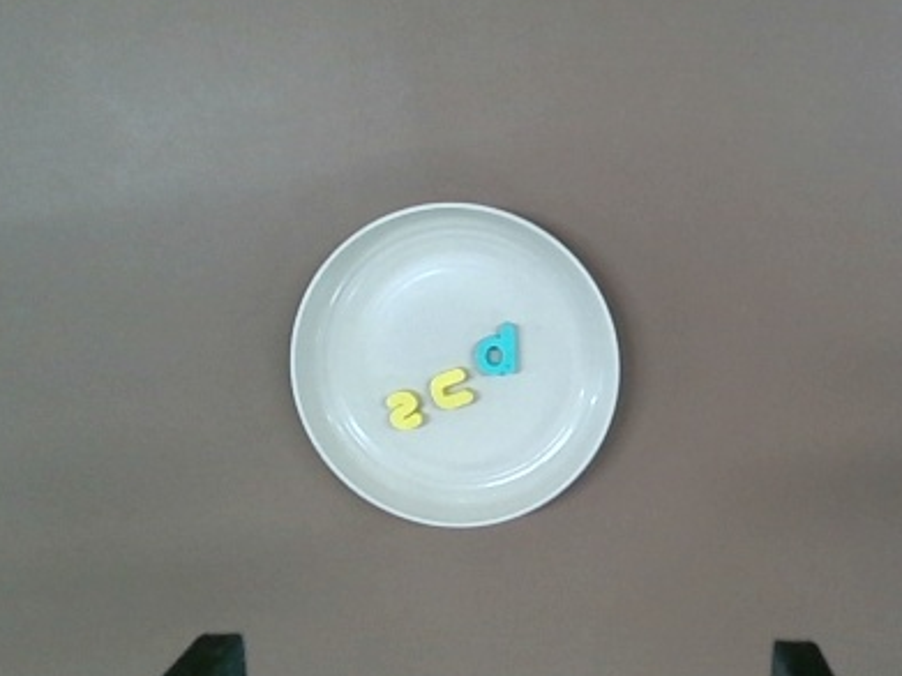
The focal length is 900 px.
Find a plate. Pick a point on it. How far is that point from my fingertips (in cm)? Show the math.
Where the fingertips would meet: pixel (516, 661), depth ≈ 16.4 cm
Plate: pixel (455, 333), depth ≈ 55.3 cm
Forward = object depth - fingertip depth = 55.3 - 16.4 = 38.9 cm
Right of the fingertips ≈ -6.3 cm
Down from the fingertips ≈ -6.1 cm
Total distance = sqrt(forward^2 + right^2 + down^2) = sqrt(38.9^2 + (-6.3)^2 + (-6.1)^2) = 39.9 cm
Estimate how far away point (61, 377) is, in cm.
57.4
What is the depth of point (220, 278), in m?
0.559
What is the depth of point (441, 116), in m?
0.538
